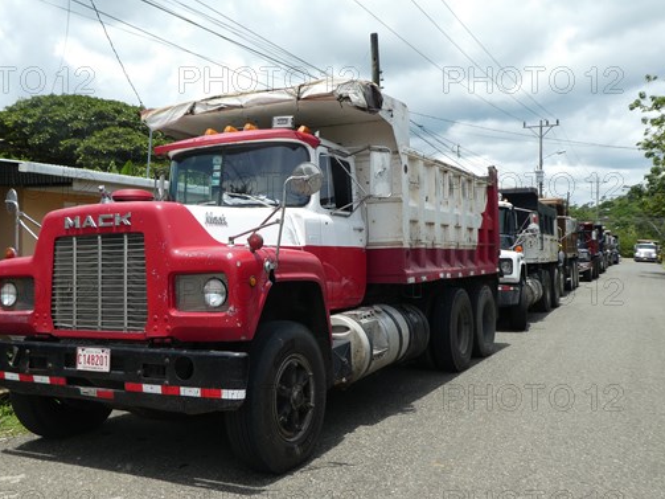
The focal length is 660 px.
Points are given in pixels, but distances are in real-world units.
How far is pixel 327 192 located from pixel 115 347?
8.30ft

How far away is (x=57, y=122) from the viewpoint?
1080 inches

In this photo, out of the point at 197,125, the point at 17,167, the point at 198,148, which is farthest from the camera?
the point at 17,167

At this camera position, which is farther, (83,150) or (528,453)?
(83,150)

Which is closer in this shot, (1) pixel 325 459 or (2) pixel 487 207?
(1) pixel 325 459

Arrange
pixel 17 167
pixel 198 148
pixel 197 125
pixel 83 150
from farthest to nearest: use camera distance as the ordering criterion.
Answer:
pixel 83 150 > pixel 17 167 > pixel 197 125 > pixel 198 148

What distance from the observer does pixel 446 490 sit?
4.51 m

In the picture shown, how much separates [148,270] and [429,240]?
439 cm

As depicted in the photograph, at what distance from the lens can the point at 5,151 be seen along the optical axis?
26.4 m

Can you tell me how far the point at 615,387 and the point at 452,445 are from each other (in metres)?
3.29

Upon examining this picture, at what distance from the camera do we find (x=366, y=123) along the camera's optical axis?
7.17 meters

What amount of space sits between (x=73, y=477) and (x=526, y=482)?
3.22 m

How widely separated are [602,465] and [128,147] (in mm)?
23743

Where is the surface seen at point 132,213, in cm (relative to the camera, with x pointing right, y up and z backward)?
(-139, 25, -457)

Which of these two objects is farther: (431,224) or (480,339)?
(480,339)

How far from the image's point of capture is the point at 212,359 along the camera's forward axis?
426cm

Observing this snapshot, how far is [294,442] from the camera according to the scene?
486 centimetres

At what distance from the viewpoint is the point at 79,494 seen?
4.32 meters

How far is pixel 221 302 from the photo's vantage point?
14.1 feet

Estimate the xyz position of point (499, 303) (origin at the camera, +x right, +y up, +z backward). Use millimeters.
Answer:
(3219, -1049, -12916)

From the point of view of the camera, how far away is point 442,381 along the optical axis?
828 centimetres

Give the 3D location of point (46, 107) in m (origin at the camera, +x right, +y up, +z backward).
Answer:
(-12.41, 6.15, -28.36)

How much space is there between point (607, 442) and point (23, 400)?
16.1 ft
